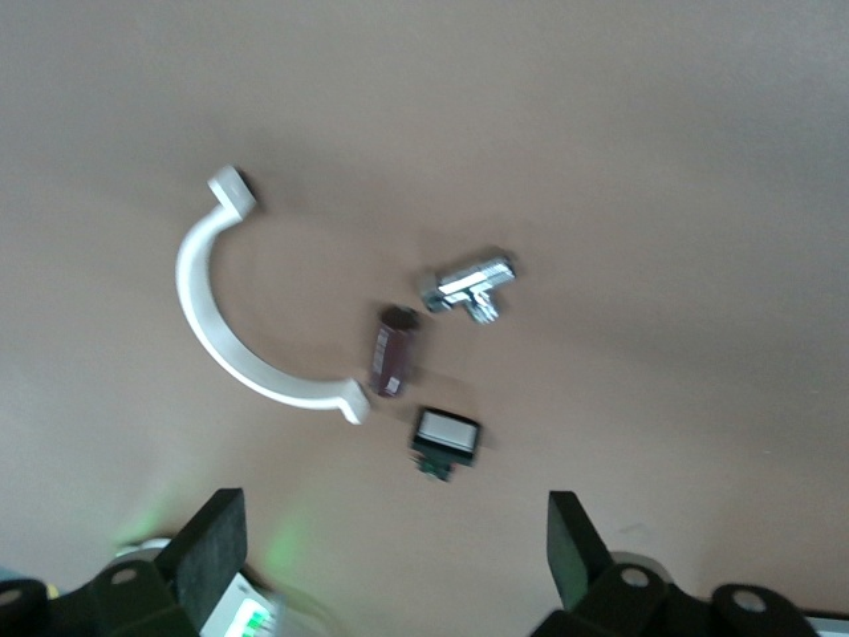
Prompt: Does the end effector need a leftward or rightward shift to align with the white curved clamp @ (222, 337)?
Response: left

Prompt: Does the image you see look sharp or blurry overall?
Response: Blurry

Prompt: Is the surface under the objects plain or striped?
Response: Plain

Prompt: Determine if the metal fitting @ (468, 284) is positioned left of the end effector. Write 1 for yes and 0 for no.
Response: 0

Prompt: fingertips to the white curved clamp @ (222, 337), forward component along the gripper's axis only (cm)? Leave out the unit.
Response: 23.2

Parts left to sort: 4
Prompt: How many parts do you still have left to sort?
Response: There are 4 parts left to sort.

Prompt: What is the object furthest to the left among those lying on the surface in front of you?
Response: It is a white curved piece shaped like an arc, with a block at each end.

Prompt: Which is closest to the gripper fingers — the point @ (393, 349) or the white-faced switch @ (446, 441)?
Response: point @ (393, 349)

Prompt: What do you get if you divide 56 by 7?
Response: Dividing 56 by 7 gives 8.

